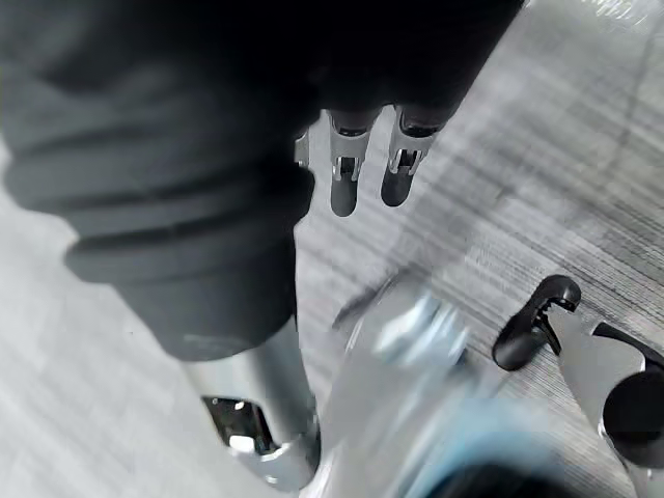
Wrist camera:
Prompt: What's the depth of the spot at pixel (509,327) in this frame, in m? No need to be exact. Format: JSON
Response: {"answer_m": 0.54}

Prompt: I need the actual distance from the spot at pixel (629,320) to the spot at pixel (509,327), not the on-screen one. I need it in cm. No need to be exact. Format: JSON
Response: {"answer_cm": 19}

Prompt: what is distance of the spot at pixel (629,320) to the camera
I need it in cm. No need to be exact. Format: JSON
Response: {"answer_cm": 52}

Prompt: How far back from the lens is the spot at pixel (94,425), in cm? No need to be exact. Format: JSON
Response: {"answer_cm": 77}

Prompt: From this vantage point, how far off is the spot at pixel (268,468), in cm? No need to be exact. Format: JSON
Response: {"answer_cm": 9}

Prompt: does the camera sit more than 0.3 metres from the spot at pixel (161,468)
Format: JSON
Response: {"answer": true}

